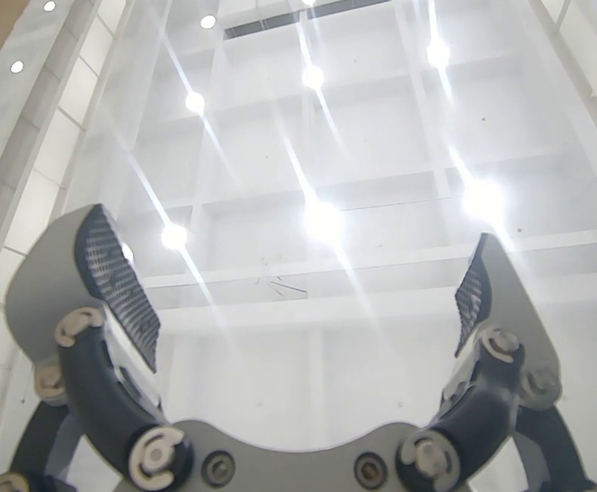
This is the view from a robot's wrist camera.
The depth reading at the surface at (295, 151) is 693 cm.
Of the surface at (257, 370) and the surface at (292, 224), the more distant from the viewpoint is the surface at (292, 224).
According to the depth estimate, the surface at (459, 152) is 617 cm from the camera.
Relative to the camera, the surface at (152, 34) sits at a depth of 833 cm.
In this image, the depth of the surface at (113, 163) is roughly 751 cm.
